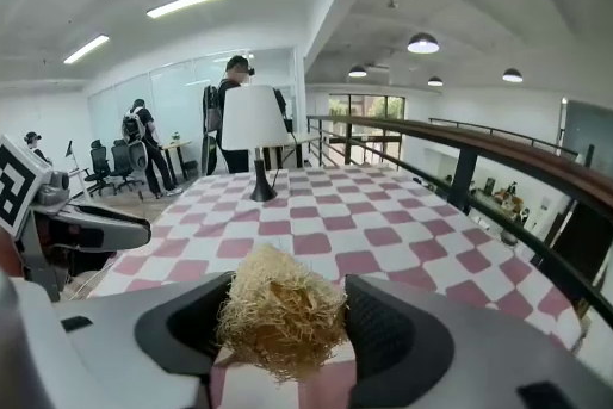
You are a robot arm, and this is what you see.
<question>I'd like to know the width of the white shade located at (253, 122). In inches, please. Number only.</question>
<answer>6.5</answer>
